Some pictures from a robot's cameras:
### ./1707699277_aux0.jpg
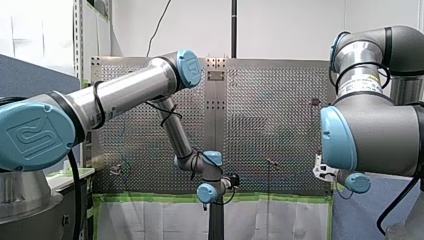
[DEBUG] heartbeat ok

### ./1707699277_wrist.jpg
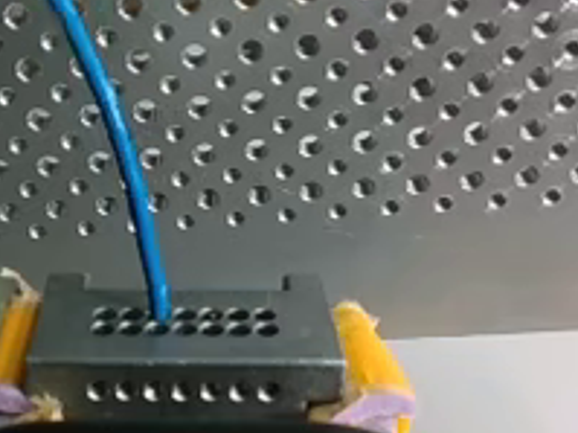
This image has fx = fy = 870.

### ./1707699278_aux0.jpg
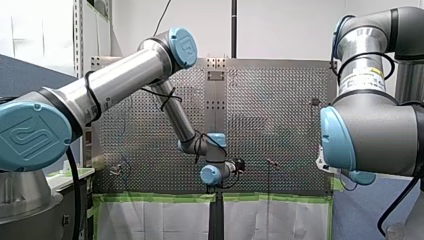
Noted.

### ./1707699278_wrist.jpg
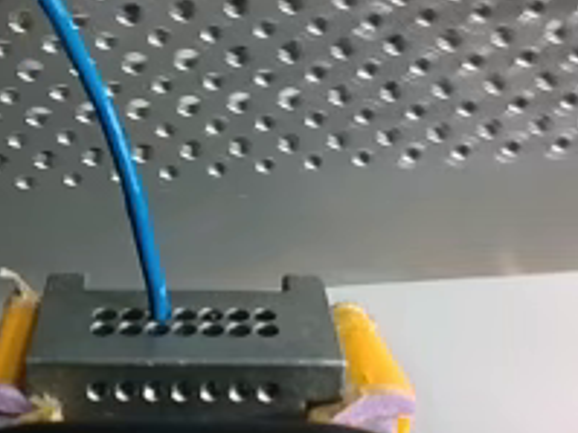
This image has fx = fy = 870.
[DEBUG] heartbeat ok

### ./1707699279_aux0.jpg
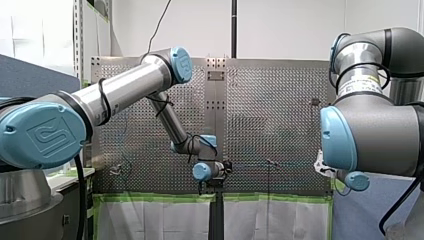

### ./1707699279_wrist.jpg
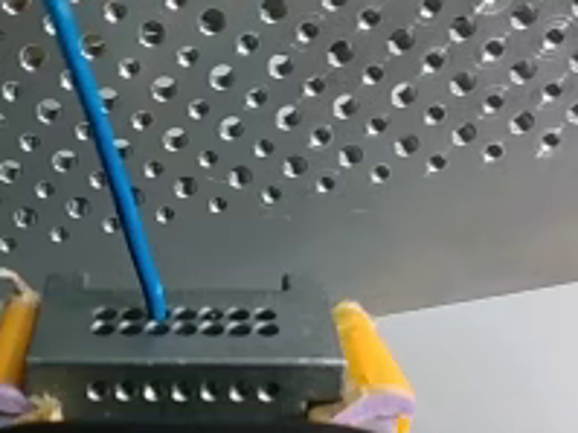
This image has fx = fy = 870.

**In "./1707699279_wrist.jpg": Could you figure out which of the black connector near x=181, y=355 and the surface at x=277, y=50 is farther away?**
the surface at x=277, y=50

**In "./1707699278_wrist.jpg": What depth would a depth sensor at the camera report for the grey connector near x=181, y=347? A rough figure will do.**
roughly 11 cm

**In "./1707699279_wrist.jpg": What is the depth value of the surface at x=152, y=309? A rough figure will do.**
roughly 12 cm

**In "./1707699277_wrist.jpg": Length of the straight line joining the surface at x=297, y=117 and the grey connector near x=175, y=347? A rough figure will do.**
roughly 22 cm

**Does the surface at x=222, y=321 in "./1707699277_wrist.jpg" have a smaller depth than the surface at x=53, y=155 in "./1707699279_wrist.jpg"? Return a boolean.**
true

